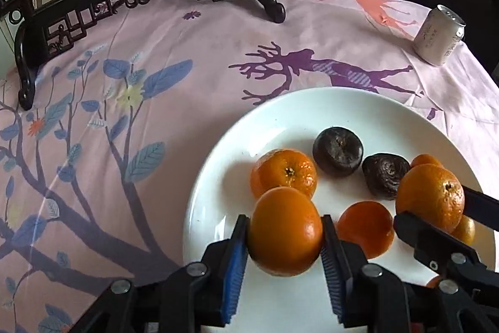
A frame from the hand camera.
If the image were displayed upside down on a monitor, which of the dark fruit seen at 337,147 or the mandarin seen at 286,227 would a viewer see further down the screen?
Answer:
the dark fruit
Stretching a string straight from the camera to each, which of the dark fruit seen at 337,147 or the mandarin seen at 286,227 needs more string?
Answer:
the dark fruit
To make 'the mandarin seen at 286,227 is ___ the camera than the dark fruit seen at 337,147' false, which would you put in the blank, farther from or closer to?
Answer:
farther from
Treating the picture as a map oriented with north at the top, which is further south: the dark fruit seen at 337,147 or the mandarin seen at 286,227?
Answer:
the mandarin
